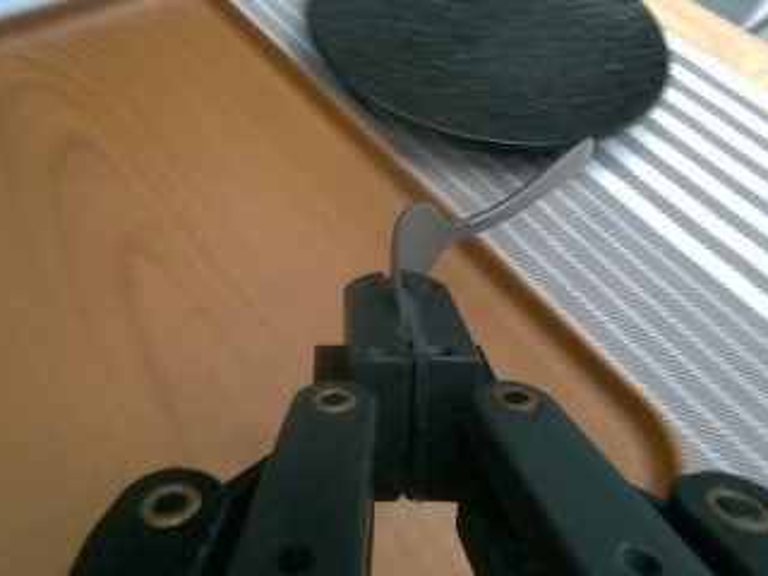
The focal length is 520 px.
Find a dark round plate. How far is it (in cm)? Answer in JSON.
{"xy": [490, 58], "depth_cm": 29.6}
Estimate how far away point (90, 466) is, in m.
0.175
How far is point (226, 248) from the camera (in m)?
0.224
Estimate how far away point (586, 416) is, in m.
0.194
